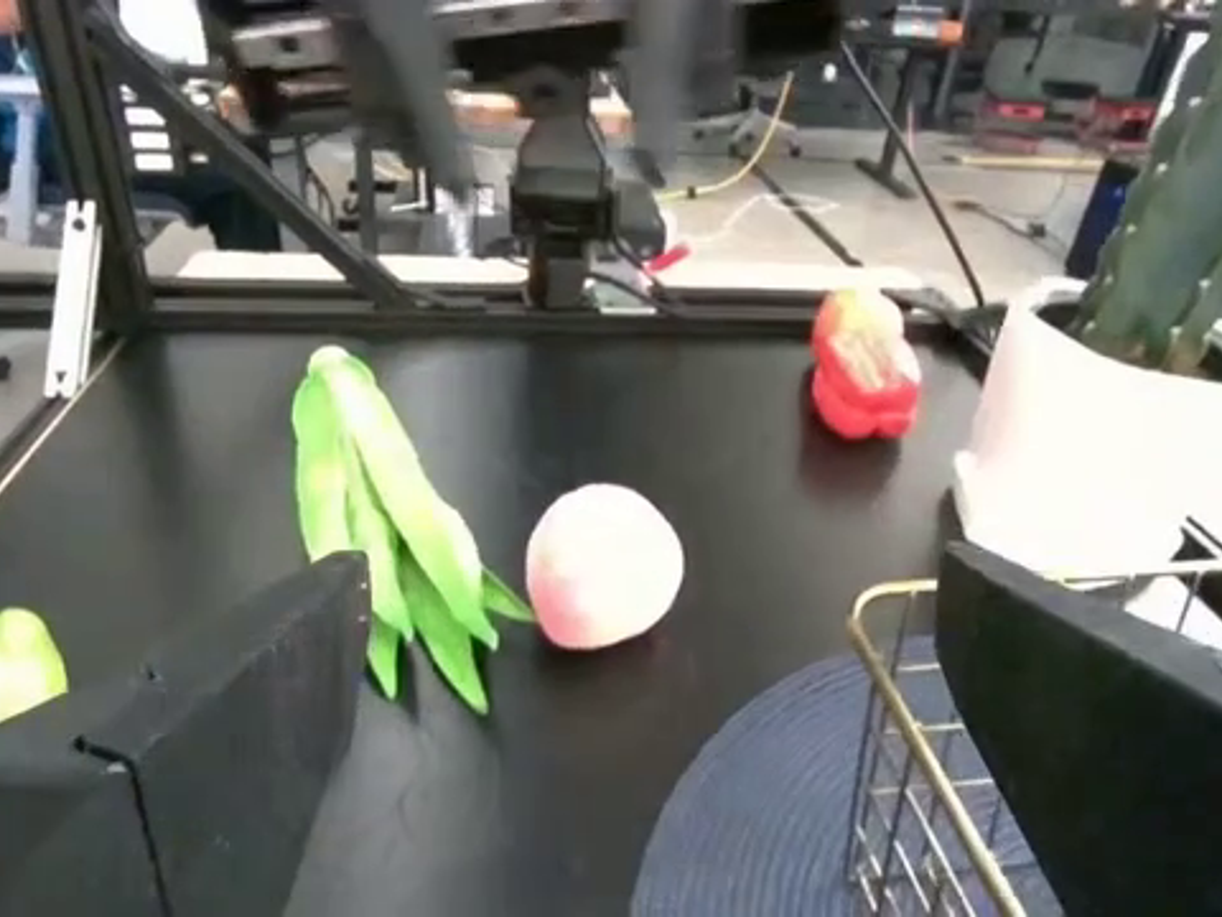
| the pink peach located at (604, 566) grasp width (millimeters) | 77 |
| lens-to-pink peach located at (604, 566) distance (millimeters) | 382 |
